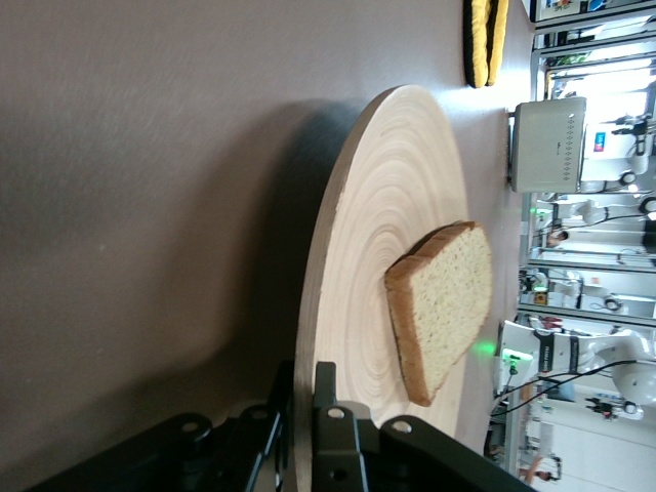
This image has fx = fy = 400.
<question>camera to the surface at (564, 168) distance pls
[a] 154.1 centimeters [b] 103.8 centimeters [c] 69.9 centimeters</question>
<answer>[b]</answer>
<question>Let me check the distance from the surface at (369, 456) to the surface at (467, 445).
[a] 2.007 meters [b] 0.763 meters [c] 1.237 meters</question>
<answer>[b]</answer>
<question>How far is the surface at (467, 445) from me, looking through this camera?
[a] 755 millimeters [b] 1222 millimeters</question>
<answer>[a]</answer>
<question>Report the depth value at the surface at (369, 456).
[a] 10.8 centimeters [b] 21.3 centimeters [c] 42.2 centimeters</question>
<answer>[a]</answer>
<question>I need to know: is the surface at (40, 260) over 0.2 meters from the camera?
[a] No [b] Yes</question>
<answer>[a]</answer>
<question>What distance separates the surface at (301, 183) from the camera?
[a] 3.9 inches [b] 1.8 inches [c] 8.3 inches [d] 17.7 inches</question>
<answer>[c]</answer>
